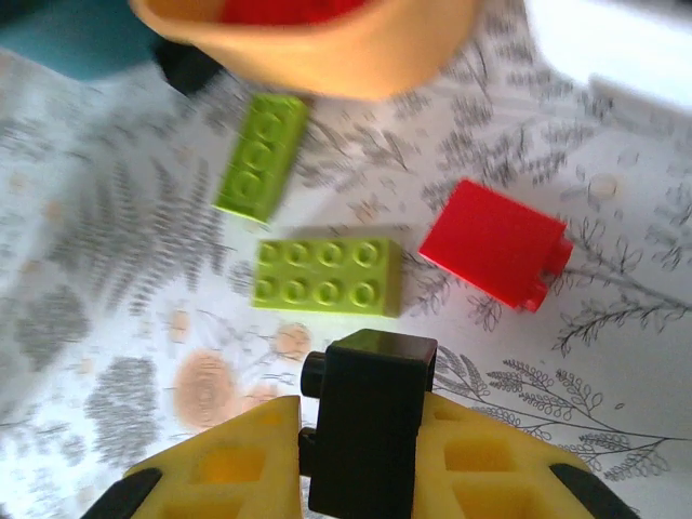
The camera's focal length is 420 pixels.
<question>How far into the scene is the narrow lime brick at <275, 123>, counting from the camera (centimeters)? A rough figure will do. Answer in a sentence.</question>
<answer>The distance between the lens and the narrow lime brick at <275, 123> is 22 centimeters.</answer>
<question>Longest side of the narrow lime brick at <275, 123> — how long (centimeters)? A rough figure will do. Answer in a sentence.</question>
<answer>End to end, the narrow lime brick at <275, 123> spans about 6 centimeters.</answer>
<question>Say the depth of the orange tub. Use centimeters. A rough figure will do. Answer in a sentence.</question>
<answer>Judging by eye, the orange tub is 15 centimeters from the camera.</answer>
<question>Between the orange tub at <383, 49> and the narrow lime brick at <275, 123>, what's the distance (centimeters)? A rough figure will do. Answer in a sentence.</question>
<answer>The 3D distance between the orange tub at <383, 49> and the narrow lime brick at <275, 123> comes to 8 centimeters.</answer>
